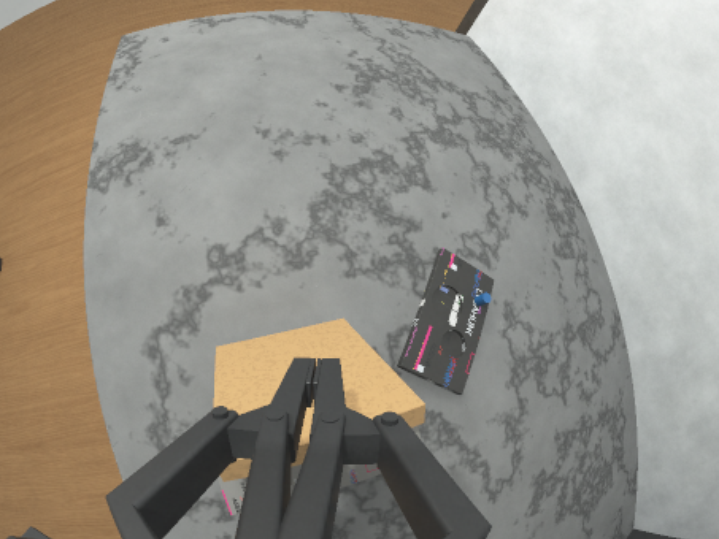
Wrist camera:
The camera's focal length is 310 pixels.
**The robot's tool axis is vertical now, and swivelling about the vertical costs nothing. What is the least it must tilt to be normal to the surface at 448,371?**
approximately 0 degrees

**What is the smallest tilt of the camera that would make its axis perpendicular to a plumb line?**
approximately 65 degrees

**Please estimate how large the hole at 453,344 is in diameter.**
approximately 1 in

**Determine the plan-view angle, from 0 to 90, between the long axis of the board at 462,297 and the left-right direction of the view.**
approximately 67 degrees

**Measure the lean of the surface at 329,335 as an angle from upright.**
approximately 32 degrees

